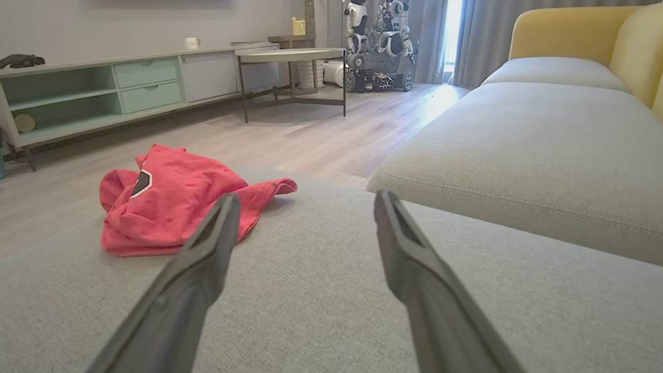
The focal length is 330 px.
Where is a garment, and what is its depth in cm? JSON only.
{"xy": [173, 197], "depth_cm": 36.7}
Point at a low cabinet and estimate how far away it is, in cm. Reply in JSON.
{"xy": [105, 88], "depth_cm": 195.5}
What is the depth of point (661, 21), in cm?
119.1
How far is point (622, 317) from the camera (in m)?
0.24
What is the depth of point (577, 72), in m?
1.50
